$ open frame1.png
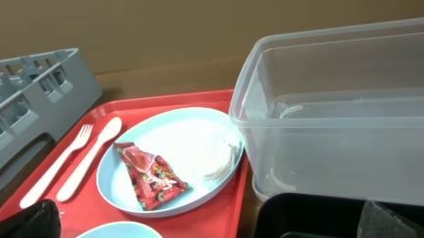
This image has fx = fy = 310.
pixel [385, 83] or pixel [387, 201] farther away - pixel [385, 83]
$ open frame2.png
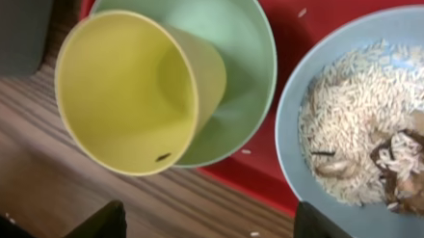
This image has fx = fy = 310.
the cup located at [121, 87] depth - 17.7 cm
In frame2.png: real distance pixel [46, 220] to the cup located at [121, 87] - 20.6 cm
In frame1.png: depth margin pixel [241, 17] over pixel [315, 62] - 17.9 cm
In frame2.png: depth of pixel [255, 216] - 23.7 cm
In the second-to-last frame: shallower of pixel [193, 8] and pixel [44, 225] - pixel [44, 225]
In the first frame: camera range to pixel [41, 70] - 61.4 cm
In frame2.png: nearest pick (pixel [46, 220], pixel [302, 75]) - pixel [302, 75]
